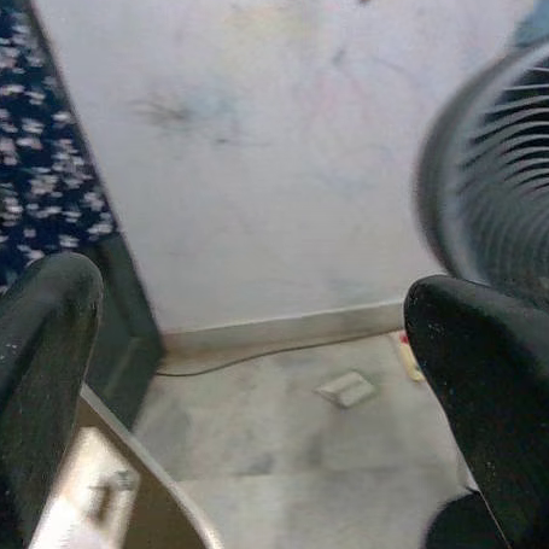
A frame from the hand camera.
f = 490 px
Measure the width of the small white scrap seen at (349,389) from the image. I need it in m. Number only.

0.107

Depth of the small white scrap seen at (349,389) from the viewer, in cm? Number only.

118.4

